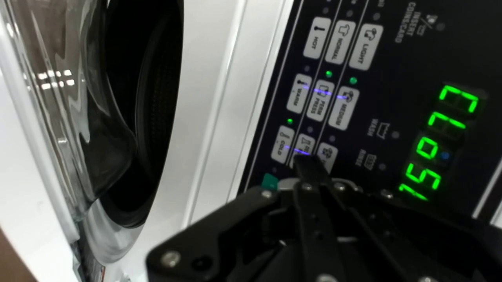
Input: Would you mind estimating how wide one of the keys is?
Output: 1.1 centimetres
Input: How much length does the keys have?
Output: 2.4 centimetres
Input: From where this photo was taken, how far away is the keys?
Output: 16.2 centimetres
